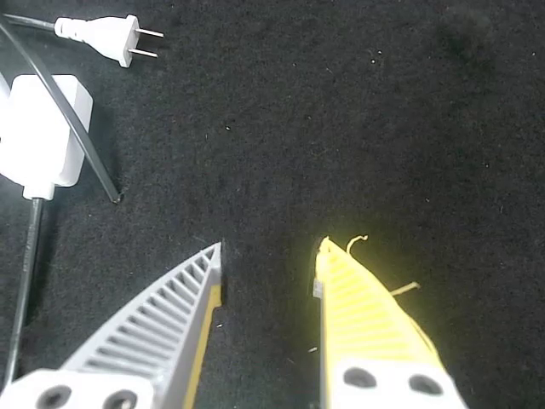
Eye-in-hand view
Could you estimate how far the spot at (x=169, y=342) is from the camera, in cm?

Roughly 8.8 centimeters from the viewpoint.

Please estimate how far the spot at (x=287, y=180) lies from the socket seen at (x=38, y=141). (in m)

About 0.109 meters apart.

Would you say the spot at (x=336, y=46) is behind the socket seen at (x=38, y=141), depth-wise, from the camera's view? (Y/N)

Y

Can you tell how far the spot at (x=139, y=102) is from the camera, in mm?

The camera is 193 millimeters from the spot at (x=139, y=102).

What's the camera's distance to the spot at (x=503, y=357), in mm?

It's 159 millimeters away.

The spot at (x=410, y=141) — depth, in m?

0.189 meters, roughly.

